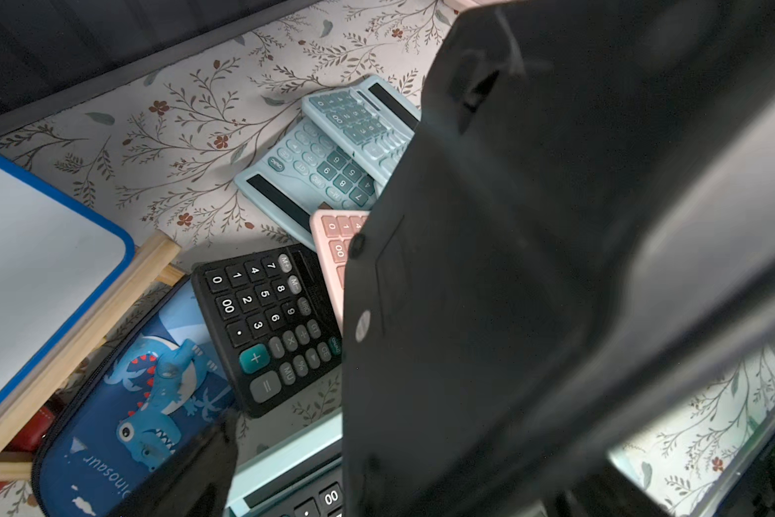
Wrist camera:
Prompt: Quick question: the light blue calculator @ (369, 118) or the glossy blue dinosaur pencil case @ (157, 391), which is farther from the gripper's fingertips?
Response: light blue calculator

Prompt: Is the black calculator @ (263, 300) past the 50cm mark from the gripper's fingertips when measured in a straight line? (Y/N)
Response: N

